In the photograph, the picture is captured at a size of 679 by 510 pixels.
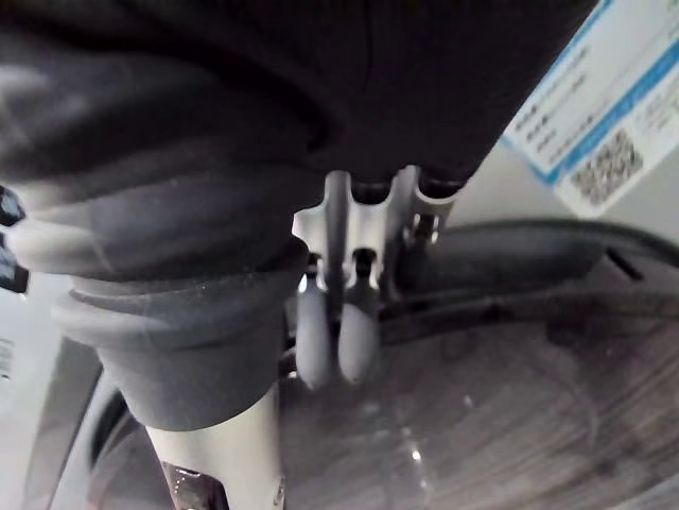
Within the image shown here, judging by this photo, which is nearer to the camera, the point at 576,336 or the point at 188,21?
the point at 188,21

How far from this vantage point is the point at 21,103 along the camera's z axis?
0.04m

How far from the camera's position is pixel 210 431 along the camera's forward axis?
7.7 centimetres

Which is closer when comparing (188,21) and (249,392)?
(188,21)

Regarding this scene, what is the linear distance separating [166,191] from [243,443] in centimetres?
6.9

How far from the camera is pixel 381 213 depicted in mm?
109

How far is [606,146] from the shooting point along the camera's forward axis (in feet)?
0.44

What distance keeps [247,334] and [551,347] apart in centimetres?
16.2

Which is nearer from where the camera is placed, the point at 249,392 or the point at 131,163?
the point at 131,163

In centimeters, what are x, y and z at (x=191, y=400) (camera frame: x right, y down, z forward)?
(-3.1, 2.9, 7.0)

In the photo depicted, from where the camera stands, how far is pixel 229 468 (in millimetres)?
87

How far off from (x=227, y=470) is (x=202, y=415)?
0.083ft

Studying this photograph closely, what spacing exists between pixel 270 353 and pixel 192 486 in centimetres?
4.8

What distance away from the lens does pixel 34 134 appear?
4.0 centimetres

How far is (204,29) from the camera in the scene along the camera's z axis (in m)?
0.04

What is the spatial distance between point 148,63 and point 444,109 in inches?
1.96

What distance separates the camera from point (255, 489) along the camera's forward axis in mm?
99

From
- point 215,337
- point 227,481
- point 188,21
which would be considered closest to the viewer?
point 188,21

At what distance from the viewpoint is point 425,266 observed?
0.488 feet

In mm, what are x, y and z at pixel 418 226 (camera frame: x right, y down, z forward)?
(33, -16, 123)

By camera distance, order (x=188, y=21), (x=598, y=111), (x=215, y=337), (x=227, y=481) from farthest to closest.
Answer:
1. (x=598, y=111)
2. (x=227, y=481)
3. (x=215, y=337)
4. (x=188, y=21)

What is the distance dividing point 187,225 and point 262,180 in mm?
14

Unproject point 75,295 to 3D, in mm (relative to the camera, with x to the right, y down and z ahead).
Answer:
(-48, 5, 60)
